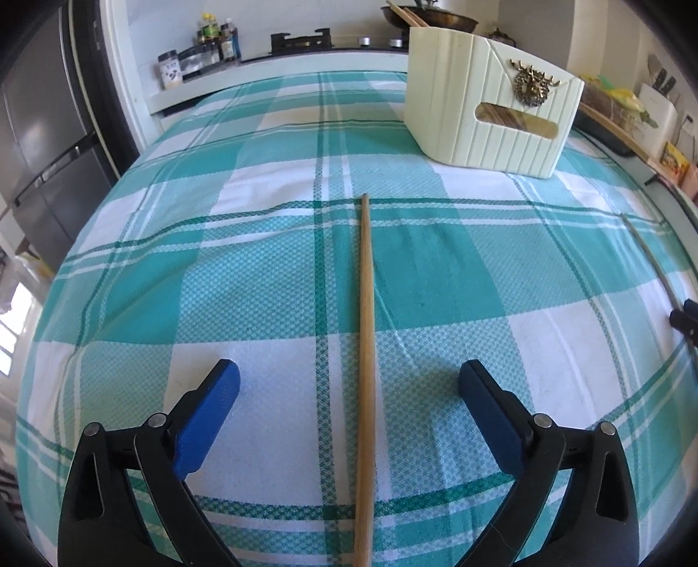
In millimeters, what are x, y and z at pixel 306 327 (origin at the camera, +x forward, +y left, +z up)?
(122, 18, -18)

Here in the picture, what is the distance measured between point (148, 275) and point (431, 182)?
213mm

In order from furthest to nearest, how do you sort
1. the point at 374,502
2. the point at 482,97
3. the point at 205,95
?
the point at 205,95 > the point at 482,97 > the point at 374,502

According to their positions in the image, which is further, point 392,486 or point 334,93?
point 334,93

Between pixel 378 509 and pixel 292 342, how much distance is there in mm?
81

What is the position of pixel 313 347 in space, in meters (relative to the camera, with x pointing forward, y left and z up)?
(0.116, 0.014, -0.026)

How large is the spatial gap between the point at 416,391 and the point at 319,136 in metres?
0.247

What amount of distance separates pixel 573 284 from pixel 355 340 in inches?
5.88

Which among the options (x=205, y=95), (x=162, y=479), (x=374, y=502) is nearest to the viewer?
(x=162, y=479)

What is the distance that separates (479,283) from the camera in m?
0.135

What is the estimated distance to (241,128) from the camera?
0.278 metres

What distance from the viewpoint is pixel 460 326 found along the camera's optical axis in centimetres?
12.0

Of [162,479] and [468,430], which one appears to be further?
[468,430]

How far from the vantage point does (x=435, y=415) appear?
3.83 inches

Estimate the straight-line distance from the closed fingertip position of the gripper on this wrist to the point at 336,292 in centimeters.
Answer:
3.3

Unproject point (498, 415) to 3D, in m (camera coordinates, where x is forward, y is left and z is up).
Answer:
(0.069, -0.048, -0.040)

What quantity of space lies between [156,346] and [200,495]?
3.09 inches

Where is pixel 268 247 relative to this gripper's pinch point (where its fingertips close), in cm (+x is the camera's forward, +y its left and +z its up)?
(2.0, 4.5, 5.9)

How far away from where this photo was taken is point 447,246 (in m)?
0.151

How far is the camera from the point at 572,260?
143mm

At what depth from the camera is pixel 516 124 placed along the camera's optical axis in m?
0.165

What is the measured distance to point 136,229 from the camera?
17.1cm

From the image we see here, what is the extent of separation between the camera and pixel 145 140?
0.457m

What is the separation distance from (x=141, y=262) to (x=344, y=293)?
0.146m

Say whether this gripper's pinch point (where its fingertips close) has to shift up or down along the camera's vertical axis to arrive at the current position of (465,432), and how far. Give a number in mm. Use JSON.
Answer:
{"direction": "down", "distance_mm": 24}

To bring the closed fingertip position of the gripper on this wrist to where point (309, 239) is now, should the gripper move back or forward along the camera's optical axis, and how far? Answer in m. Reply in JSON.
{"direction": "forward", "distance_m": 0.023}

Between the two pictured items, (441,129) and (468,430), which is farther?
(441,129)
